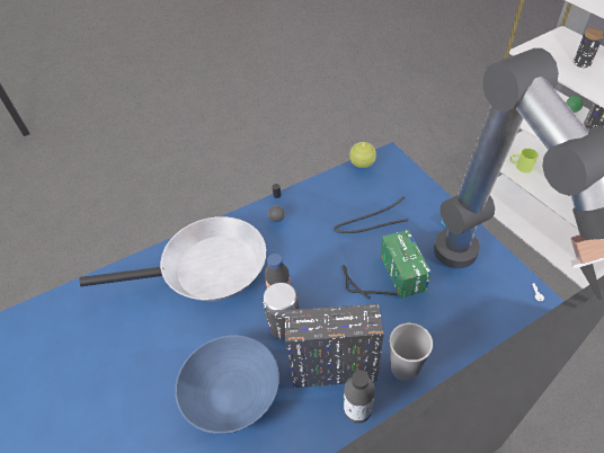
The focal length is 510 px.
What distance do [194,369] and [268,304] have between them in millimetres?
196

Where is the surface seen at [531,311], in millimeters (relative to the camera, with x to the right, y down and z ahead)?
(509, 190, 1084)

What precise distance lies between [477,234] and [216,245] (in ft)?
2.12

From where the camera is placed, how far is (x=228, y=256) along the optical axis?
123.2 cm

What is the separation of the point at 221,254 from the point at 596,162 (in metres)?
0.83

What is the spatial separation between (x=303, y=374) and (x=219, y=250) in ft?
1.36

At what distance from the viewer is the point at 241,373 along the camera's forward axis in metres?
1.03

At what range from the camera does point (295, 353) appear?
89.5cm

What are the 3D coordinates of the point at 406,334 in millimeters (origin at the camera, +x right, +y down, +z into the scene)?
(205, 213, 978)

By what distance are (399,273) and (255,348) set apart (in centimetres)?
34.5

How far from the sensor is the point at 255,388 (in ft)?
3.31

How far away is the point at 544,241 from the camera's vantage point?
2246mm

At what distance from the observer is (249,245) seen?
1.25 m

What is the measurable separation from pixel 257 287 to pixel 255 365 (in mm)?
201

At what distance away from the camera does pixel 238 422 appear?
95.8 cm

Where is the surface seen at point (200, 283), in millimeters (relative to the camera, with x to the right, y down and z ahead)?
(-234, 133, 1185)

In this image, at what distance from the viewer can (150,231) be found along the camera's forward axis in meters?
2.43

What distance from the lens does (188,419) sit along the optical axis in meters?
0.92
